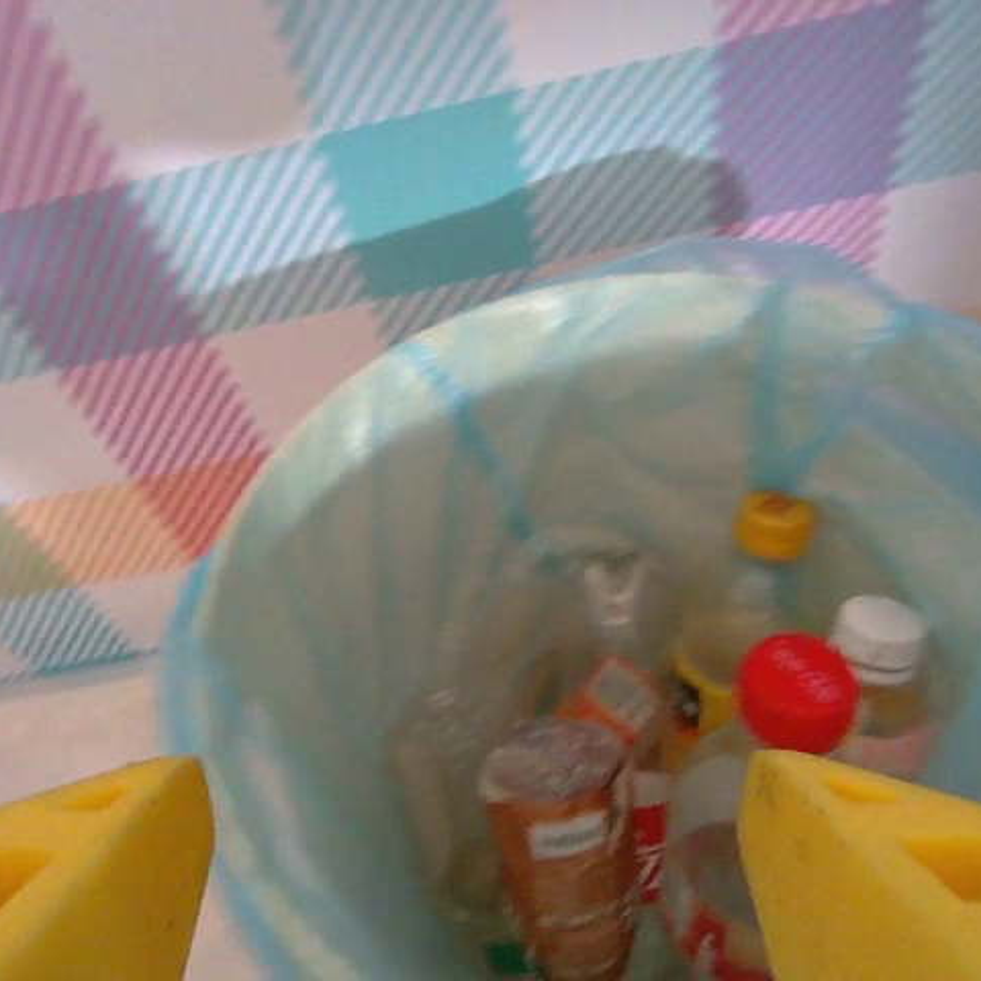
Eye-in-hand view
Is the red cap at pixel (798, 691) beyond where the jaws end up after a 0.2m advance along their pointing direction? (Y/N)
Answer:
N.
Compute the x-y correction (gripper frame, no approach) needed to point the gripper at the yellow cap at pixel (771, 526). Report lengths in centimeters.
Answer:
12.7cm to the right, 8.8cm down.
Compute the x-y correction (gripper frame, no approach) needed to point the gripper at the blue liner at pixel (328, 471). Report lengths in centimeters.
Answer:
5.2cm to the left, 5.2cm down.
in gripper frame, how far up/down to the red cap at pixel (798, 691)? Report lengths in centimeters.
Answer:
5.6cm down.
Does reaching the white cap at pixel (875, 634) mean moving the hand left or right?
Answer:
Right.
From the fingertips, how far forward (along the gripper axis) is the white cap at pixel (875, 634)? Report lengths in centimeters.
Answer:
17.3cm.
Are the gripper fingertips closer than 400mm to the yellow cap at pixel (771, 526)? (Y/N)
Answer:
Y.
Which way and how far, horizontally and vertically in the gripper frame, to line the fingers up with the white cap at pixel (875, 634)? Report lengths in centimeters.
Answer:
15.0cm to the right, 10.3cm down.
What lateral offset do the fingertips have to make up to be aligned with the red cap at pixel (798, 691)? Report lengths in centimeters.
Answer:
8.0cm to the right.
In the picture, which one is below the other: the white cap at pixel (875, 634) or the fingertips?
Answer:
The fingertips.
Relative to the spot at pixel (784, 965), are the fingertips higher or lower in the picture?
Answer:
Higher.
